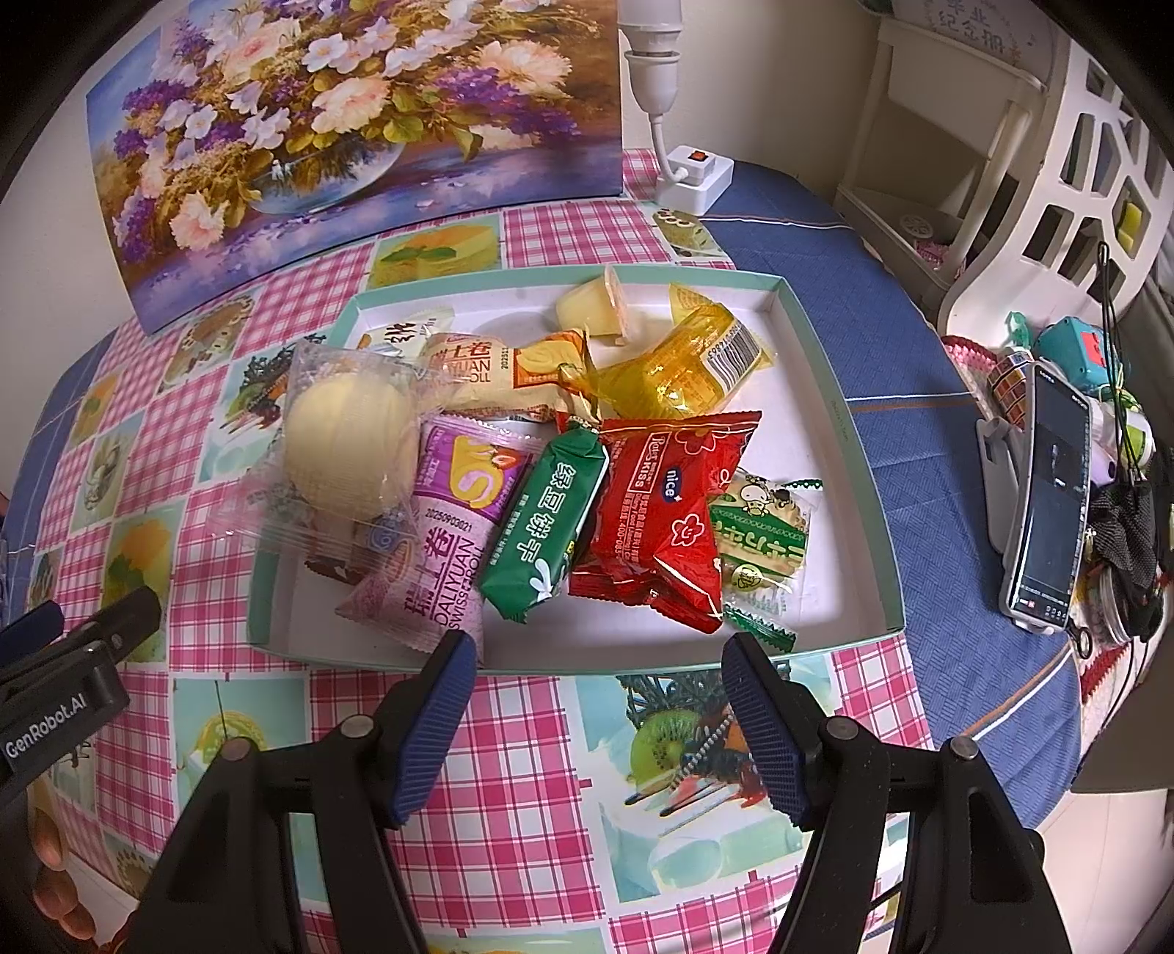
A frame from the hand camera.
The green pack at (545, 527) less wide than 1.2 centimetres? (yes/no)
no
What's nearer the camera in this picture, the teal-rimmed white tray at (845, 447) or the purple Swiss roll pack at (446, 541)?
purple Swiss roll pack
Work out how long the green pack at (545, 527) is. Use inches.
3.1
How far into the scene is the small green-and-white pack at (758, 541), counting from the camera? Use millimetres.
182
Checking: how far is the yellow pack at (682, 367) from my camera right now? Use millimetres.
193
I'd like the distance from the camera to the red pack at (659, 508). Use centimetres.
15.0
